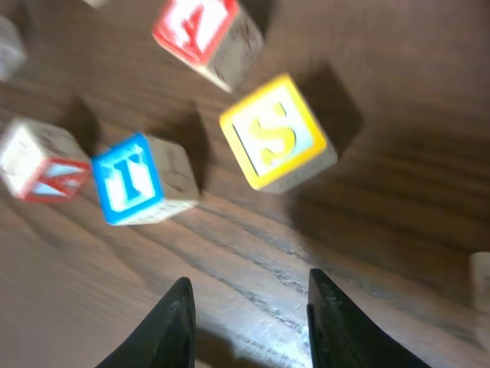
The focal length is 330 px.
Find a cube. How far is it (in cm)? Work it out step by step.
Position in the image: (147, 189)
Opposite edges: (98, 193), (189, 164)
Size in pixels = √((189 - 98)² + (193 - 164)²) = 96 px
Physical size ≈ 4.2 cm
Distance = focal length · physical size / size in pixels = 330 · 4.2 / 96 = 14.4 cm
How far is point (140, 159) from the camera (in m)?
0.135
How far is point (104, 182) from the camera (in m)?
0.142
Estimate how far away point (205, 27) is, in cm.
12.8
